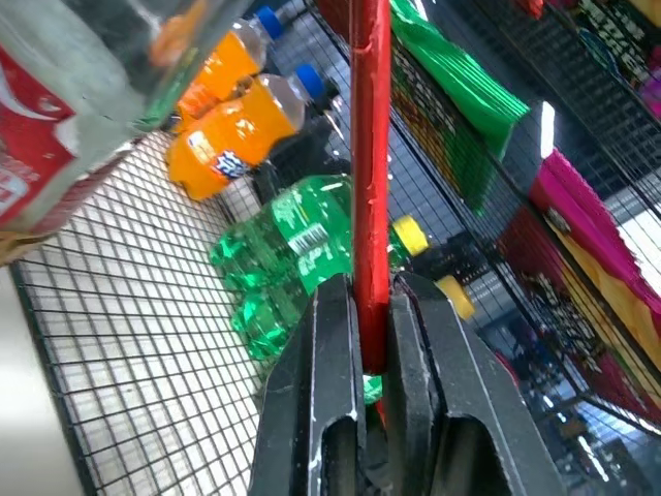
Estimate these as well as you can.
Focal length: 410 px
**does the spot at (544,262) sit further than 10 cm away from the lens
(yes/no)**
Yes

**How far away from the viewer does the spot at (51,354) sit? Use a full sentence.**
The estimated depth of the spot at (51,354) from the camera is 6.3 in.

